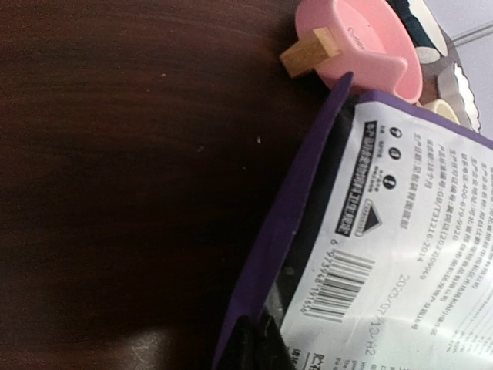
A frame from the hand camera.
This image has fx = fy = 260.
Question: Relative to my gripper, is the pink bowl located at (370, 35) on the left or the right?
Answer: For the pink bowl located at (370, 35), it's right.

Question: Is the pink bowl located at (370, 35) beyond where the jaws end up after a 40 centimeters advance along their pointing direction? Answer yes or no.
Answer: no

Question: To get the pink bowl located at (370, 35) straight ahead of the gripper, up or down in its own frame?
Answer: The gripper should go up.

